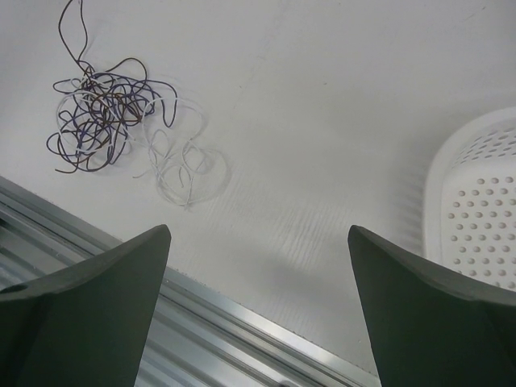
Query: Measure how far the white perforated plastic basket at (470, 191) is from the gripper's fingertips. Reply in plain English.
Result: About 252 mm straight-line.
